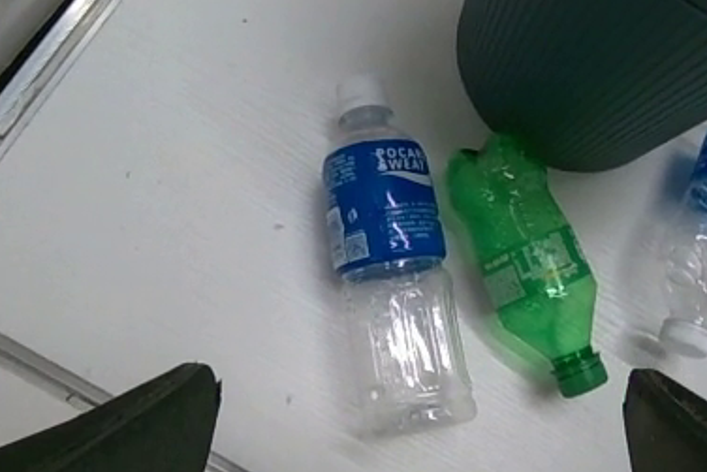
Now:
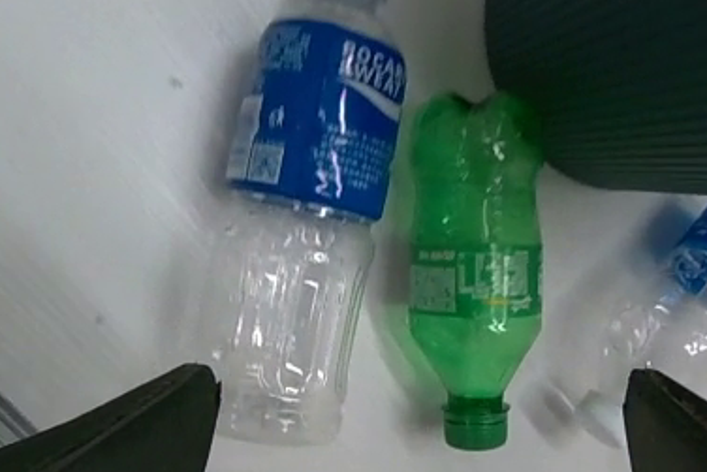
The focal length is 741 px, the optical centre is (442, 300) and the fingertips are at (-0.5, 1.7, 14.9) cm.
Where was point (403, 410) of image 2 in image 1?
[526, 390]
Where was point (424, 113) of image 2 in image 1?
[448, 173]
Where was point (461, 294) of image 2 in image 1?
[524, 280]
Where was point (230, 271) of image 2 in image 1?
[360, 328]
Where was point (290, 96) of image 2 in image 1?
[355, 198]
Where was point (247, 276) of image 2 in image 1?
[372, 326]
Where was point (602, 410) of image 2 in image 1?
[680, 331]
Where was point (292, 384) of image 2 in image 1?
[428, 384]
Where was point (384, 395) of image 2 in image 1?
[507, 383]
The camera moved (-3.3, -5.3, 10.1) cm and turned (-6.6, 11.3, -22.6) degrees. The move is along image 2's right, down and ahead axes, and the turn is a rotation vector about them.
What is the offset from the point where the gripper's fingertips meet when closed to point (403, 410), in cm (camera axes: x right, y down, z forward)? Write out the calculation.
Same point in image 1: (526, 390)
Lens distortion: small
Without the rotation = (526, 390) rotated by (6.6, -11.3, 22.6) degrees = (359, 303)
Shift in y = 303 - 410 = -107 px
Pixels from centre = 303 - 300 = 3 px
Depth = (focal length * move down - pixels from centre * move ahead) / shift = (741 * (-5.3) - 3 * 10.1) / (-107) = (-3927.3 - 30.3) / (-107) = -3957.6 / (-107) = 37.0 cm
Right of the camera = (x - centre x) * depth / focal length = (403 - 442) * 37.0 / 741 = -1.9 cm
Down from the camera = (y - centre y) * depth / focal length = (410 - 300) * 37.0 / 741 = 5.5 cm
From the fingertips = (right, down, depth) - fingertips = (-1.9, 5.5, 37.0) - (-0.5, 1.7, 14.9) = (-1.4, 3.8, 22.1) cm
Between the fingers? no
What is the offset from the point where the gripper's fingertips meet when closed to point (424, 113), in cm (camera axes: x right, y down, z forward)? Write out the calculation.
Same point in image 1: (448, 173)
Lens distortion: small
Without the rotation = (448, 173) rotated by (6.6, -11.3, 22.6) degrees = (370, 66)
Shift in x = 370 - 424 = -54 px
Pixels from centre = 370 - 442 = -72 px
Depth = (focal length * move right - pixels from centre * move ahead) / shift = (741 * (-3.3) - (-72) * 10.1) / (-54) = (-2445.3 - (-727.2)) / (-54) = -1718.1 / (-54) = 31.8 cm
Right of the camera = (x - centre x) * depth / focal length = (424 - 442) * 31.8 / 741 = -0.8 cm
Down from the camera = (y - centre y) * depth / focal length = (113 - 300) * 31.8 / 741 = -8.0 cm
From the fingertips = (right, down, depth) - fingertips = (-0.8, -8.0, 31.8) - (-0.5, 1.7, 14.9) = (-0.3, -9.7, 16.9) cm
Between the fingers? no
